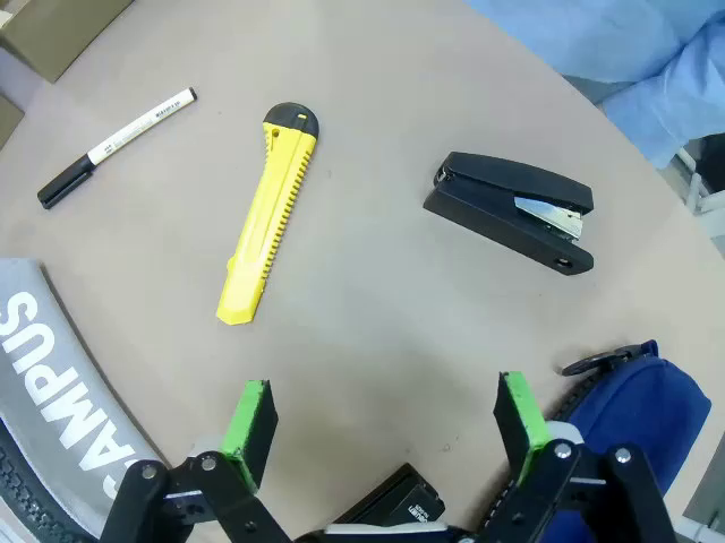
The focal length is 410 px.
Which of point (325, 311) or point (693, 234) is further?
point (693, 234)

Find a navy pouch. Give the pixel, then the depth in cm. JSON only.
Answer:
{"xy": [634, 420], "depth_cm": 21.2}

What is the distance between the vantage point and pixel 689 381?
0.668 feet

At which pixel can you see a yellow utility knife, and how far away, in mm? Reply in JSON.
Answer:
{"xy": [270, 226], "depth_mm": 240}

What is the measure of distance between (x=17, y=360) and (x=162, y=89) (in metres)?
0.225

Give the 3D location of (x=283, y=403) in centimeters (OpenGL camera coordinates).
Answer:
(-4.9, -7.7, -24.0)

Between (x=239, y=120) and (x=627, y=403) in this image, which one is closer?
(x=627, y=403)

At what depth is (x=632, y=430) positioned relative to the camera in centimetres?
21.1

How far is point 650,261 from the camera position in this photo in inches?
11.25

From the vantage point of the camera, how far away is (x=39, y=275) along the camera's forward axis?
0.226 meters

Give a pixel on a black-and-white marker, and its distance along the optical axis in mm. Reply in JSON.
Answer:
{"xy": [114, 148], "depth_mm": 241}

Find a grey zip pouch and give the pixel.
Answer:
[45,386]

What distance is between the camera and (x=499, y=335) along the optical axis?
0.261m

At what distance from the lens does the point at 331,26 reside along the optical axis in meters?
0.274

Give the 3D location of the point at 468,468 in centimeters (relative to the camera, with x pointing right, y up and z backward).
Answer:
(7.0, -12.8, -24.8)

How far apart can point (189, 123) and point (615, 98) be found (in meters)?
0.403

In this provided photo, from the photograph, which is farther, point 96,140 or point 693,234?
point 693,234

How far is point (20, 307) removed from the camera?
22.1 cm

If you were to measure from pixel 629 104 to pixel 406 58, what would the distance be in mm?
242

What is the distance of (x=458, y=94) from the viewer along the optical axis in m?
0.279

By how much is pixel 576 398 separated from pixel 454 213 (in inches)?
6.08
